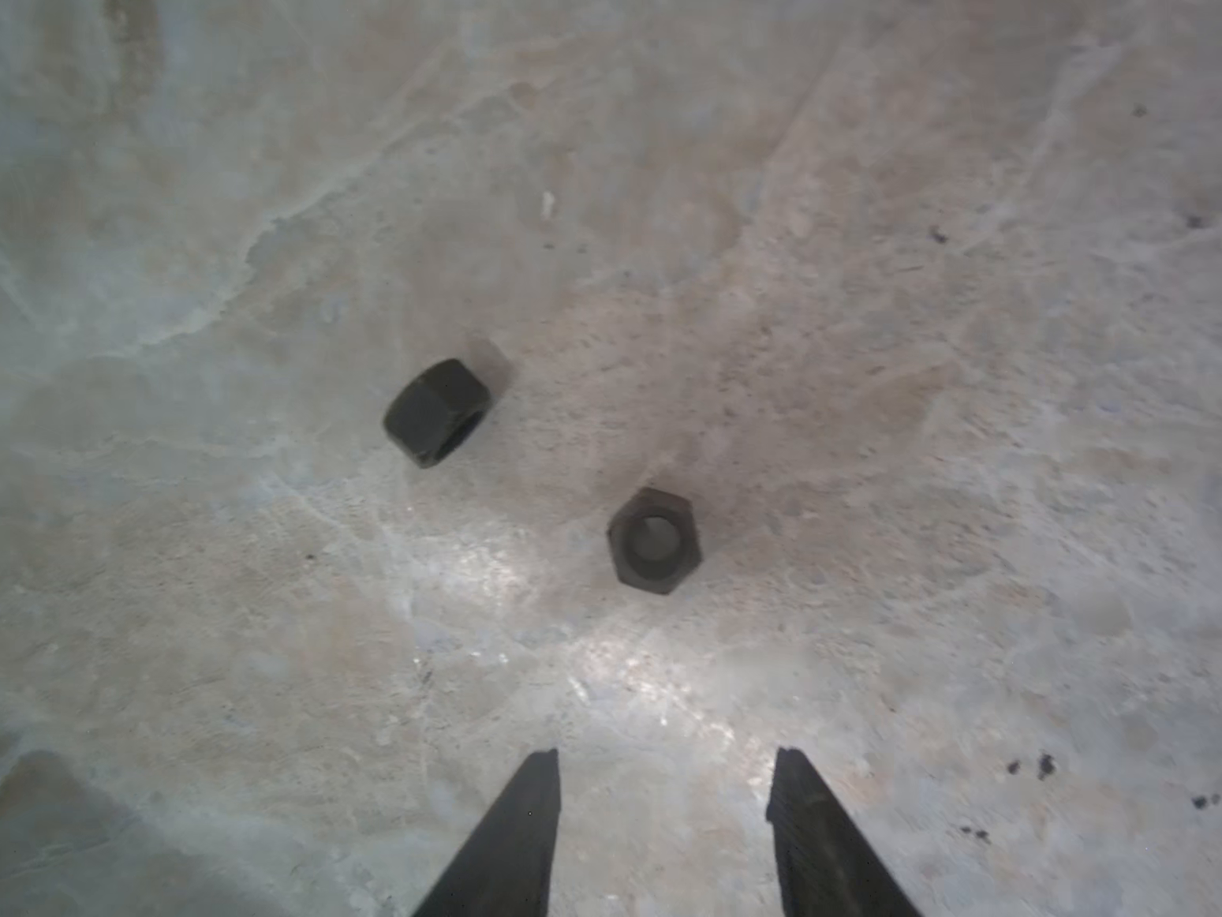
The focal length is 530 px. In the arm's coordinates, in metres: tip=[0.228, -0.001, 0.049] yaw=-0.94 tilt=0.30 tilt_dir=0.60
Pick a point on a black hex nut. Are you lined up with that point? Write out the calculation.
Black hex nut: pixel (436, 412)
Spot straight below the gripper: (661, 650)
Offset right in the picture ≈ -0.047 m
Offset up in the picture ≈ 0.060 m
Picture right, in the arm's axes = (cos(yaw), sin(yaw)) = (cos(-0.94), sin(-0.94)) = (0.590, -0.808)
Picture up, in the arm's axes = (-sin(yaw), cos(yaw)) = (0.808, 0.590)
Move = offset right × picture right + offset up × picture up = -0.047 × (0.590, -0.808) + 0.060 × (0.808, 0.590) = (0.021, 0.073) m
Goal = tip + move = (0.228, -0.001) + (0.021, 0.073) = (0.249, 0.072) m
Length of the move = √(0.021² + 0.073²) = 0.076 m
Lined up (within 0.02 m)? 0.076 ≥ 0.02, so no
